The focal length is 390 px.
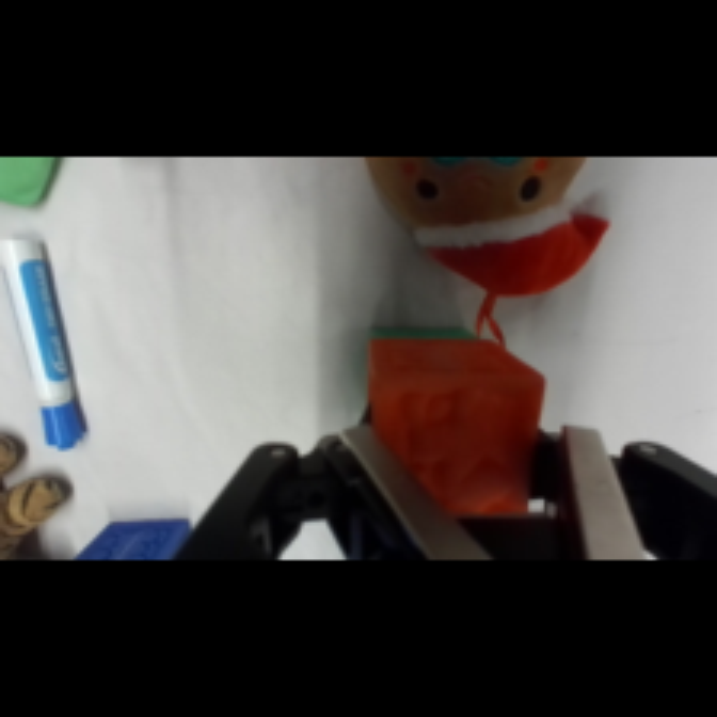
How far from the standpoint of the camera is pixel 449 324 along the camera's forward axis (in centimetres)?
22.9

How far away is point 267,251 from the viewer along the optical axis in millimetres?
220

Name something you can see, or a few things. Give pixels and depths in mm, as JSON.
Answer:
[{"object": "white table", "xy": [241, 305], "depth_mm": 227}]

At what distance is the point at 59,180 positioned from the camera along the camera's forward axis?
0.21 m

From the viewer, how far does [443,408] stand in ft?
0.39

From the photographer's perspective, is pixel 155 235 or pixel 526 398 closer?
pixel 526 398

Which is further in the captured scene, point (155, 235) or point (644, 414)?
point (644, 414)

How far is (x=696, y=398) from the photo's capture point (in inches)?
9.31

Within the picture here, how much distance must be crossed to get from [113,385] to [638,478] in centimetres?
26.6

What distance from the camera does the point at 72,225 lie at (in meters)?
0.22

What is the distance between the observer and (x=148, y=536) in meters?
0.25

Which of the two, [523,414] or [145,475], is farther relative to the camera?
[145,475]

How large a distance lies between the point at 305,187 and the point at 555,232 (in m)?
0.13

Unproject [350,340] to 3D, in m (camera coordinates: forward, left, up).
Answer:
(0.232, 0.006, 0.014)

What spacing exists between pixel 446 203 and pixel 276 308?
11.5 centimetres

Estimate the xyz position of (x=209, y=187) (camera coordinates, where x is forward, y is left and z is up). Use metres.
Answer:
(0.212, 0.082, 0.097)

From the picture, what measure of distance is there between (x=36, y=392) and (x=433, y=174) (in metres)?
0.25

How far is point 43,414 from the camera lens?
0.23 metres
